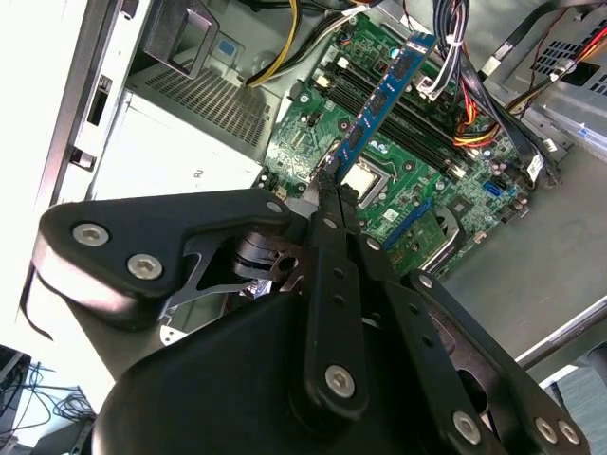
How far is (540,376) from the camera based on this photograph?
0.27 meters

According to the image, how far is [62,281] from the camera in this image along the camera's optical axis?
0.07 meters

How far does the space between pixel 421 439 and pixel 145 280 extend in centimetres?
5.7

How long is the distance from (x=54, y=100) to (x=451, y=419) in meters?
0.21

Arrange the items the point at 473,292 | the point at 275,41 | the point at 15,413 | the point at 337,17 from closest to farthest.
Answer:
1. the point at 337,17
2. the point at 275,41
3. the point at 473,292
4. the point at 15,413

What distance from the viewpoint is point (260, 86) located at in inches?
13.01

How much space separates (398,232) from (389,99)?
0.23m

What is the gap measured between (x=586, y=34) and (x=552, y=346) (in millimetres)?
221

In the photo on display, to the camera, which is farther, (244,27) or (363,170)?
(363,170)

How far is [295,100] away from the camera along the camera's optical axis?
329mm

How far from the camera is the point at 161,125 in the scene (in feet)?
0.66

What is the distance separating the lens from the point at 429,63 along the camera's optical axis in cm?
30.3

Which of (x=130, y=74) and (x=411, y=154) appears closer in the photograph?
(x=130, y=74)

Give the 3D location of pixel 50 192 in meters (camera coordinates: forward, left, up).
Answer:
(0.207, 0.140, 0.018)

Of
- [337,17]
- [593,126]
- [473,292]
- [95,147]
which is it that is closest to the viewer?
[95,147]

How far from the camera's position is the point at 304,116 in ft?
1.09

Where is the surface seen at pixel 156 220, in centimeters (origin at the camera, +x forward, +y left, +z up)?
(8.5, 3.3, 0.1)

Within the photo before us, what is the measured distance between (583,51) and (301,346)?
0.29 meters

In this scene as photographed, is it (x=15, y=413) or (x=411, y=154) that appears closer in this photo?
(x=411, y=154)

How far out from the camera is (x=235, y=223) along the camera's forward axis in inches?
3.91

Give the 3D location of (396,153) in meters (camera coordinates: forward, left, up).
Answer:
(0.351, -0.089, 0.068)

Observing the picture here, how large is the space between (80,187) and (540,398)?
0.749 feet

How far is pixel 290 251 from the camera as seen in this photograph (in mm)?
115
